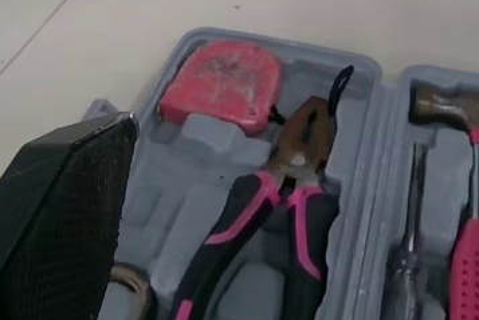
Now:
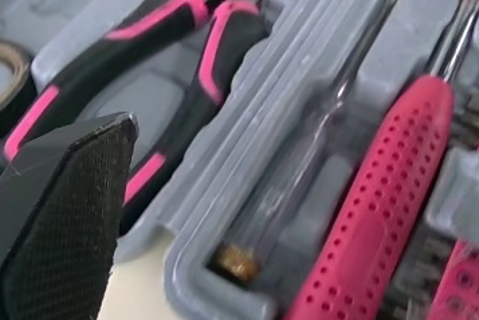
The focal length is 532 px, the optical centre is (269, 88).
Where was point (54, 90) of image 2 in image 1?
[188, 306]
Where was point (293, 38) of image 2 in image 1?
[362, 210]
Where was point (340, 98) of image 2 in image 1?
[413, 253]
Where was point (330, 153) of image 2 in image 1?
[423, 303]
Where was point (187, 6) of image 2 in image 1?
[267, 199]
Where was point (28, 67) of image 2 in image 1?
[148, 285]
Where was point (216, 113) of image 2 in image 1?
[324, 291]
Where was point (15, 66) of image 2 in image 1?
[134, 286]
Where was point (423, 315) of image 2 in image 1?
out of view
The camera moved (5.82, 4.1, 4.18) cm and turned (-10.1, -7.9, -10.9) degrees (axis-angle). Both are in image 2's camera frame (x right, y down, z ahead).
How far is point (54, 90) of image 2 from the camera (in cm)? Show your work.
In image 1: (188, 306)
Lens distortion: small
Corrected for the turn = (188, 306) rotated by (10.1, 7.9, 10.9) degrees = (235, 190)
Disparity in x = 235 - 54 = 181 px
Pixels from centre = 235 - 269 = -34 px
Depth = (focal length · move right - pixels from centre · move ahead) / disparity = (532 · 5.82 - (-34) · 4.18) / 181 = (3096.24 - (-142.12)) / 181 = 3238.36 / 181 = 17.9 cm
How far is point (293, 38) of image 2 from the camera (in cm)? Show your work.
In image 1: (362, 210)
Lens distortion: small
Corrected for the turn = (362, 210) rotated by (10.1, 7.9, 10.9) degrees = (420, 139)
Disparity in x = 420 - 293 = 127 px
Pixels from centre = 420 - 269 = 151 px
Depth = (focal length · move right - pixels from centre · move ahead) / disparity = (532 · 5.82 - 151 · 4.18) / 127 = (3096.24 - 631.18) / 127 = 2465.06 / 127 = 19.4 cm
